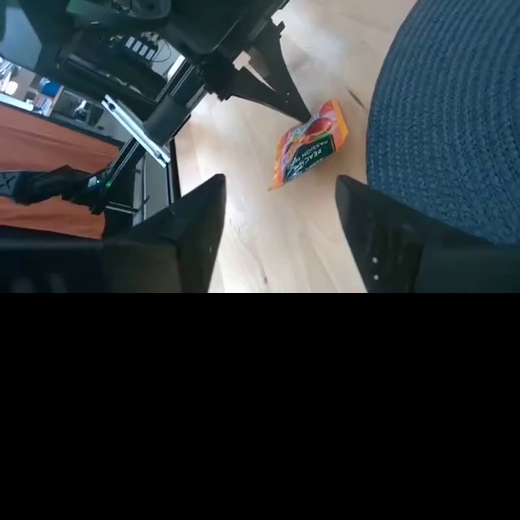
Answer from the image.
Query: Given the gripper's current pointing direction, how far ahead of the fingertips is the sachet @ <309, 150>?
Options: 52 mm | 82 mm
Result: 82 mm
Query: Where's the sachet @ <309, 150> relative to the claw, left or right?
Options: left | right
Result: right
